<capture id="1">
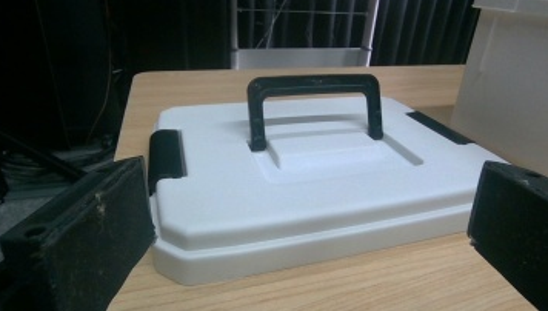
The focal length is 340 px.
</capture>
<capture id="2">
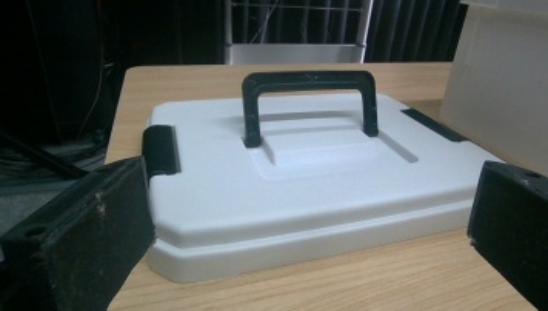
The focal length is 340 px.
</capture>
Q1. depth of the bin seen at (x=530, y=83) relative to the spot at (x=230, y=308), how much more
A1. 10.9 centimeters

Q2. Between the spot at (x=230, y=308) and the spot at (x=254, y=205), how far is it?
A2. 5.0 centimeters

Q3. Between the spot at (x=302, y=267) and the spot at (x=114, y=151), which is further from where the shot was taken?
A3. the spot at (x=114, y=151)

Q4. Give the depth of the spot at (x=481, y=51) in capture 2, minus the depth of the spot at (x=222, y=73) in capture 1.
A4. -22.7 centimeters

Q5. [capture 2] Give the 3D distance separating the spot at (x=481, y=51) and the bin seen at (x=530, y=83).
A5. 5.7 centimeters

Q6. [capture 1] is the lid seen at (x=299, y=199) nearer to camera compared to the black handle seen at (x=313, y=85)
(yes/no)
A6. yes

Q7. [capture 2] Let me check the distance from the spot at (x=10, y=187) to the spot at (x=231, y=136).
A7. 146.5 centimeters

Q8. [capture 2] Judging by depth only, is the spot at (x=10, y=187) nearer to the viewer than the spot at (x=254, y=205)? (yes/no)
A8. no

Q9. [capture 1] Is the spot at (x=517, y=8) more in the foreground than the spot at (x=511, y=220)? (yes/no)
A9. no

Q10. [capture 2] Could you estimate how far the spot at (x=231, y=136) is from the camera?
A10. 24.2 centimeters

